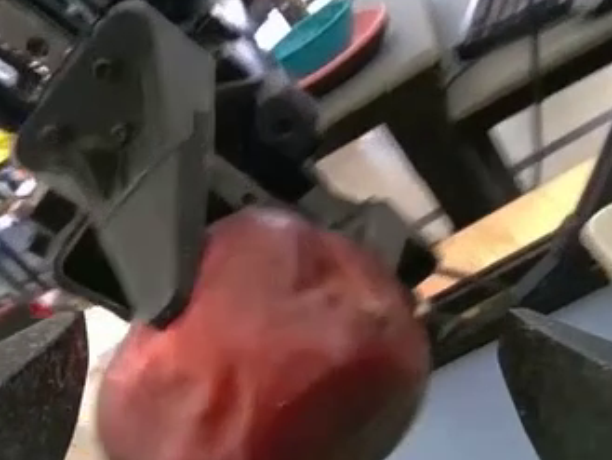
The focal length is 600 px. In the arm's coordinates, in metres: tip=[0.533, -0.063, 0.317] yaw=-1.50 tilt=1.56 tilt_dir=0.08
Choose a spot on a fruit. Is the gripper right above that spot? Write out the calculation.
Fruit: pixel (266, 358)
Where the gripper would land: (311, 363)
Gap right in the image ≈ -0.006 m
Gap up in the image ≈ 0.001 m
Image right, in the arm's axes = (cos(yaw), sin(yaw)) = (cos(-1.50), sin(-1.50)) = (0.071, -0.997)
Image up, in the arm's axes = (-sin(yaw), cos(yaw)) = (0.997, 0.071)
Move = gap right · image right + gap up · image up = -0.006 · (0.071, -0.997) + 0.001 · (0.997, 0.071) = (0.001, 0.006) m
New position = tip + move = (0.533, -0.063) + (0.001, 0.006) = (0.534, -0.057) m
Distance to move = √(0.001² + 0.006²) = 0.006 m
Lined up (within 0.02 m)? 0.006 < 0.02, so yes
